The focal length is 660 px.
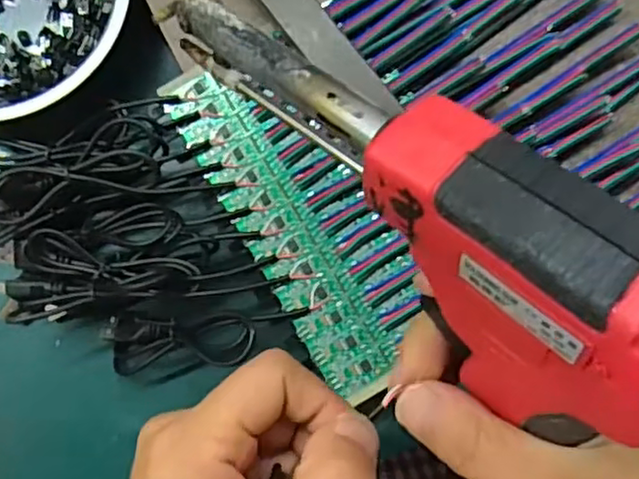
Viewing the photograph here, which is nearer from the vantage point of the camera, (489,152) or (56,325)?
(489,152)

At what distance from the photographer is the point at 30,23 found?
13.32 inches

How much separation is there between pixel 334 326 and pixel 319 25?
12.9 cm

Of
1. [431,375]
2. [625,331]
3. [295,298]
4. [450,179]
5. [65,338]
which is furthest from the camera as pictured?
[65,338]

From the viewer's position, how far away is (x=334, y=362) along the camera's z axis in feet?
0.933

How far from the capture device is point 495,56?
0.292 meters

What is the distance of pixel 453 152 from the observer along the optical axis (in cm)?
15.3

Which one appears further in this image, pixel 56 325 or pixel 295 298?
pixel 56 325

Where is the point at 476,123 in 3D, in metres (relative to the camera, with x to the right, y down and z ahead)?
(0.037, -0.027, 0.159)

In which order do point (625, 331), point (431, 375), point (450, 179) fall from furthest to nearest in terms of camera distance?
point (431, 375) → point (450, 179) → point (625, 331)

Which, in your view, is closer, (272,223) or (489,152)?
(489,152)

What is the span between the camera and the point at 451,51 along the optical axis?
294mm

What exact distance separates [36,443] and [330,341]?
15.7cm

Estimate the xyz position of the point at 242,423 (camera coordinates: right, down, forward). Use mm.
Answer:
(-23, 56, 200)

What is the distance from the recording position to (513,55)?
293 millimetres

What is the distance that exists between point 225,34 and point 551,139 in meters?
0.154

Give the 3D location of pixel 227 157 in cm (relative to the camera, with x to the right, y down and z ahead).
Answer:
(-4.1, -3.7, 29.7)

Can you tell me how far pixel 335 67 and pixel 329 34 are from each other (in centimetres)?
1.7

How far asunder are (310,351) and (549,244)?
0.162 m

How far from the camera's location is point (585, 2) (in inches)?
11.71

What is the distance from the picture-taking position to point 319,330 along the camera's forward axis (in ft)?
0.940

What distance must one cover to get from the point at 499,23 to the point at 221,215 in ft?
0.486

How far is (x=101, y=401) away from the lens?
313 millimetres
